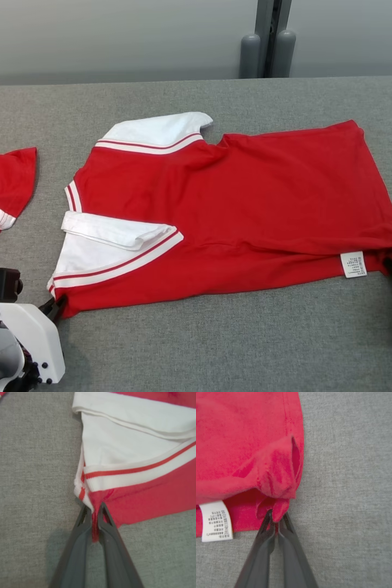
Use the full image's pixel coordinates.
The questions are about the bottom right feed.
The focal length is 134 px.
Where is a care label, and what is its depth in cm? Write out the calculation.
Pixel: (216, 521)
Endpoints: (214, 502), (217, 540)
Apparent span = sqrt((217 - 214)^2 + (540 - 502)^2) = 38 px
Real span ≈ 3.0 cm
Distance from the camera = focal length * real span / apparent span = 134 * 3.0 / 38 = 10.6 cm
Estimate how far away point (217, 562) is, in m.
0.098
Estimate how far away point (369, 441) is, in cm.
10.2
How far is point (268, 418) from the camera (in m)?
0.138
